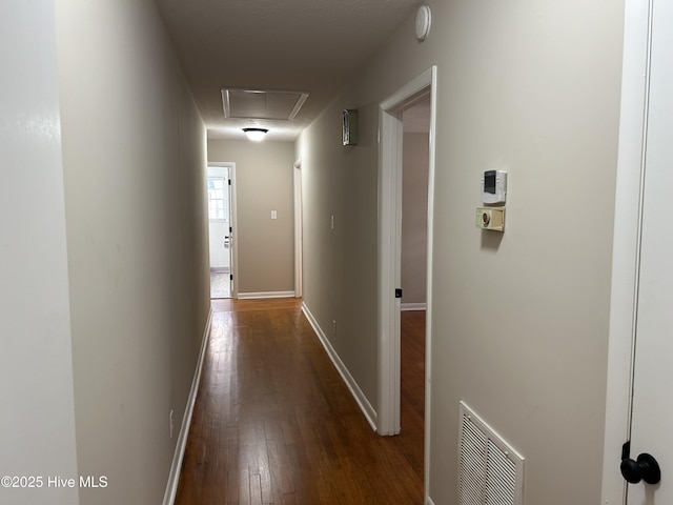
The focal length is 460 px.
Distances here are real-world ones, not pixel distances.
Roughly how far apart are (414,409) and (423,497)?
100cm

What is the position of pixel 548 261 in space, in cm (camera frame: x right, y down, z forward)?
(62, 3, 135)

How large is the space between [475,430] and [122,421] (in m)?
1.27

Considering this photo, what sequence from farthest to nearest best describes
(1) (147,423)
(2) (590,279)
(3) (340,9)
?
1. (3) (340,9)
2. (1) (147,423)
3. (2) (590,279)

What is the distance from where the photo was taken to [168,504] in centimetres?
218

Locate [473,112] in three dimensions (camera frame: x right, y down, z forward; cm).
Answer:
(52, -53, 174)

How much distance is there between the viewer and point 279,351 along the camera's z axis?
15.3 ft

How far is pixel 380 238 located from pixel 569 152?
1.65 meters

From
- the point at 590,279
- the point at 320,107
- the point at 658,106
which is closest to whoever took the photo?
the point at 658,106

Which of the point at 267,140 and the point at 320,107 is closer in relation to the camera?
the point at 320,107

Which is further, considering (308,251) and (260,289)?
(260,289)

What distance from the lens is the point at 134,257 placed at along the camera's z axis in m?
1.64

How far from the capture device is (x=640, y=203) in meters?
1.03

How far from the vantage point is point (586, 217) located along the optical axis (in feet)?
3.94

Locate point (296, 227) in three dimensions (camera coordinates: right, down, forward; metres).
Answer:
(-0.64, -0.39, 7.24)

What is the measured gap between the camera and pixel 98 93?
4.15 ft

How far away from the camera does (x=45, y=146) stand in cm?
87

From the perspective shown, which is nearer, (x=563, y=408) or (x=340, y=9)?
(x=563, y=408)

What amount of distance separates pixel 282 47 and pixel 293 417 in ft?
7.99

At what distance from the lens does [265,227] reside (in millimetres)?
7191

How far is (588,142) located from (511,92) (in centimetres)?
40

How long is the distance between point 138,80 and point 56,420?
1.38 metres

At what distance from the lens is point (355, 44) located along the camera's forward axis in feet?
9.07
